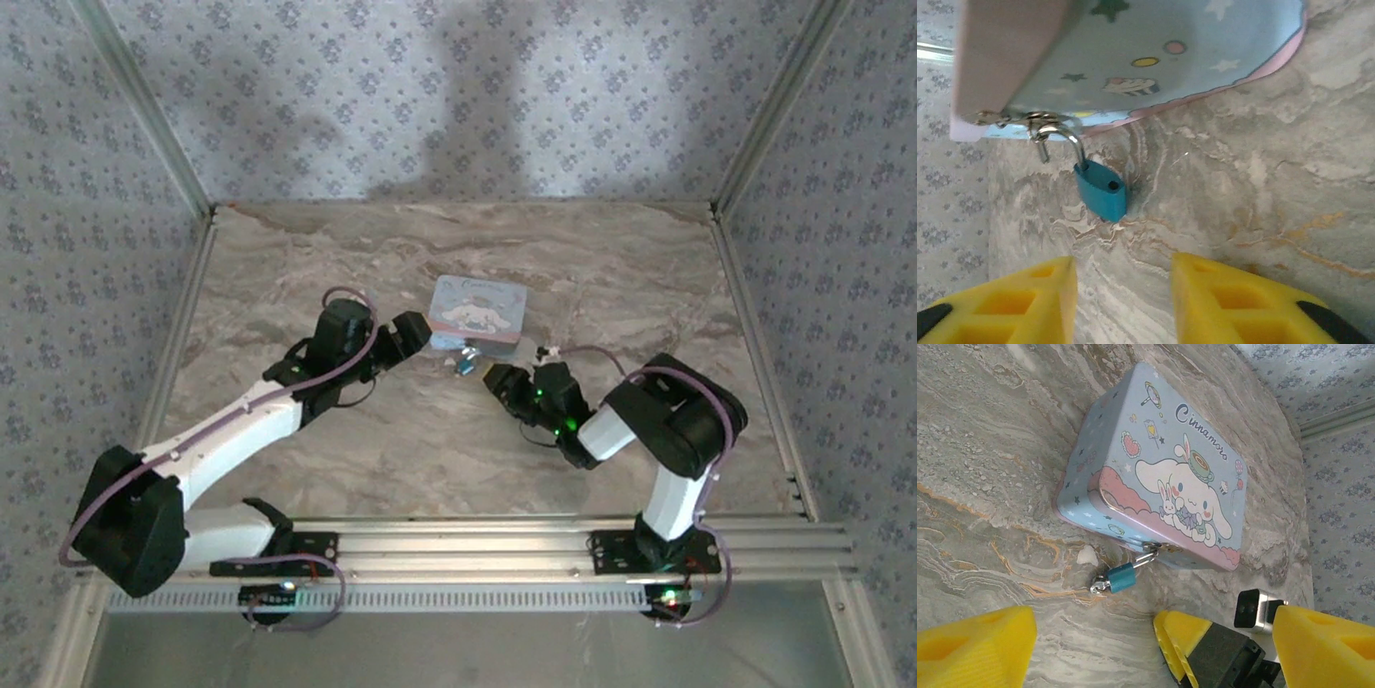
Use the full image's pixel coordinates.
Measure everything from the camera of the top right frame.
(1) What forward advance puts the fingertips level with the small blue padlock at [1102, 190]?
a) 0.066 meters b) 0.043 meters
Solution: b)
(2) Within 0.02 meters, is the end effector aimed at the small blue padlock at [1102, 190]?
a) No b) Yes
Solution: b)
